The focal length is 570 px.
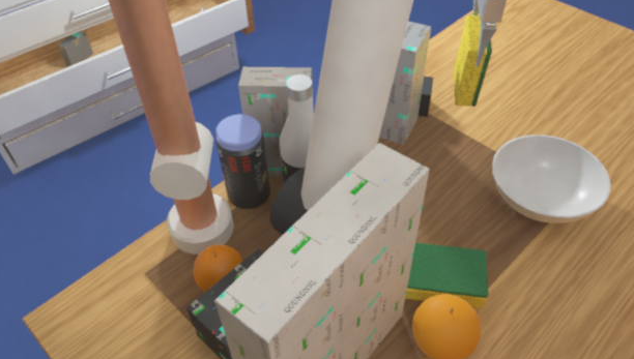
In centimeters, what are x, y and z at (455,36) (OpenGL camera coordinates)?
(27.2, 28.2, -113.1)

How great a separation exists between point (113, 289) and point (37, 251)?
0.917 meters

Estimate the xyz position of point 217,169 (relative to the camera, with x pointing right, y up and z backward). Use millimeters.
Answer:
(-306, 31, -1728)

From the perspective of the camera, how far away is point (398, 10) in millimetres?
508

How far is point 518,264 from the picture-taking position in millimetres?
774

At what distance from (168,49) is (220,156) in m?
0.229

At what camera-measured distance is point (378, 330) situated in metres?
0.661

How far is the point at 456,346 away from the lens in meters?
0.634

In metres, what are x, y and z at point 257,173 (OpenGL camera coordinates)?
(-0.083, 0.009, -0.791)

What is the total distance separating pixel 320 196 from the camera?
636 mm

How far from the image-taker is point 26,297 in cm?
143.8

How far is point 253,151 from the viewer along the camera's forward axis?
2.489ft

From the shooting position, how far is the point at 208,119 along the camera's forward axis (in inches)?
74.04

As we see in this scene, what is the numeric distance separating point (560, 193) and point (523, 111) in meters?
0.192

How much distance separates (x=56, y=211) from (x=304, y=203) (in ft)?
3.996

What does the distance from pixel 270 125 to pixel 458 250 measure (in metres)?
0.309

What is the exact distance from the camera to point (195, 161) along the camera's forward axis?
0.674m

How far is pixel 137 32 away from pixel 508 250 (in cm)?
55.3
